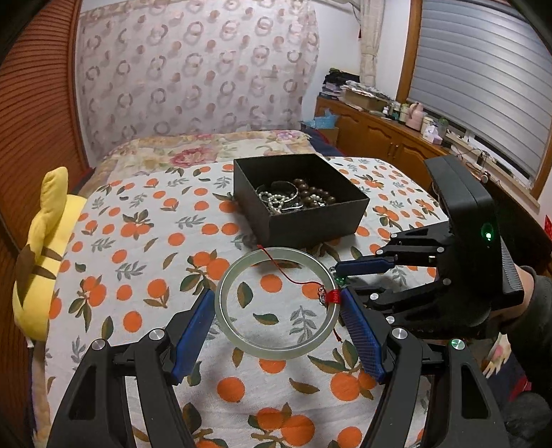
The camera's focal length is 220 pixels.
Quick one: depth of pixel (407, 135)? 1.249 metres
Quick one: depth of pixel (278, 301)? 0.191 metres
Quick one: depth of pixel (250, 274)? 0.211 metres
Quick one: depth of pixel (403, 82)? 1.458 metres
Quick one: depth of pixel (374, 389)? 0.128 metres
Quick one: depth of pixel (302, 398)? 0.124 metres
